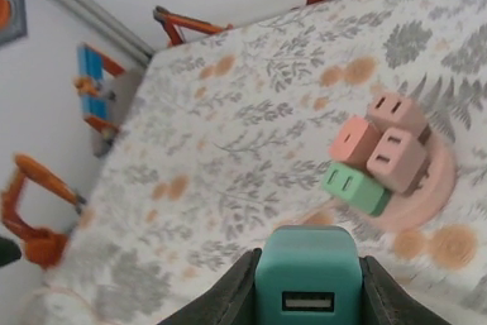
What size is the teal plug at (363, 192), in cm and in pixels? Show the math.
Physical span ≈ 5.8 cm
Edges: (325, 173), (386, 204)
Apparent span = sqrt((386 - 325)^2 + (204 - 173)^2) = 68 px
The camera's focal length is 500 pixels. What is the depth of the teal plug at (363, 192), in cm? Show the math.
Distance from the camera = focal length * physical span / apparent span = 500 * 5.8 / 68 = 42.6 cm
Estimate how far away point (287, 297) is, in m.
0.121
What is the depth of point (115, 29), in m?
0.904
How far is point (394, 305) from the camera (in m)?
0.102
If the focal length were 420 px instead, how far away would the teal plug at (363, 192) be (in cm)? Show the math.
Distance from the camera = focal length * physical span / apparent span = 420 * 5.8 / 68 = 35.8 cm
